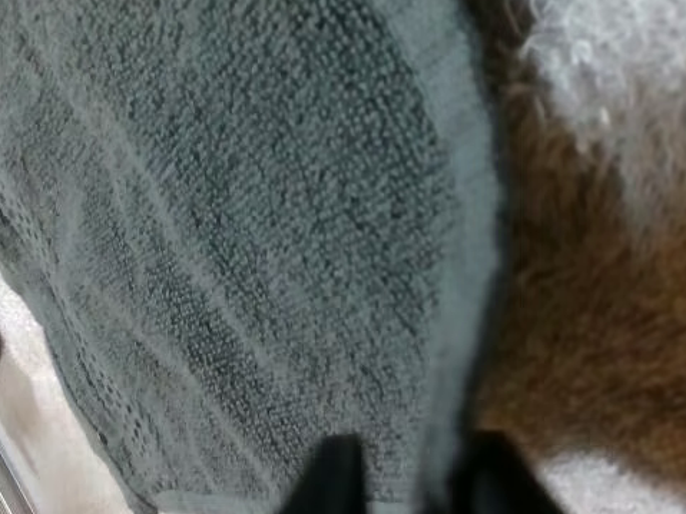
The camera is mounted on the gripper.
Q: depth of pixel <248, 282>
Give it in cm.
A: 17
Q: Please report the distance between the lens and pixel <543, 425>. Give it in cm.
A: 14
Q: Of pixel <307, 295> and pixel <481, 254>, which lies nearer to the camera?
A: pixel <481, 254>
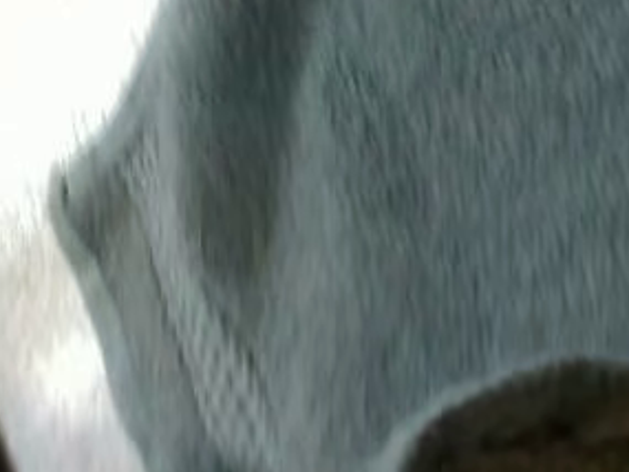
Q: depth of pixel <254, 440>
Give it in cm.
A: 30
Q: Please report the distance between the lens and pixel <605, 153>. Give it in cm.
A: 20
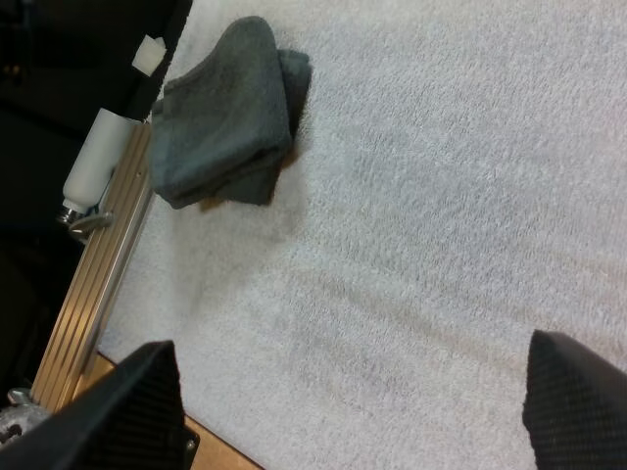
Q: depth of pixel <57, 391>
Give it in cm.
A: 67
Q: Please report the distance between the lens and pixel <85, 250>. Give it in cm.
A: 72
